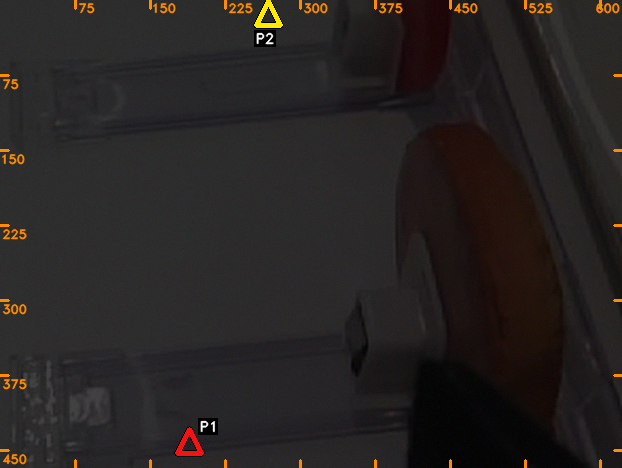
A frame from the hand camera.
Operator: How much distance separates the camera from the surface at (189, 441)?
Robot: 32.7 cm
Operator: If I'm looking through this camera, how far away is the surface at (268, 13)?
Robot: 42.0 cm
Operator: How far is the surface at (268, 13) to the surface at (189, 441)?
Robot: 18.2 cm
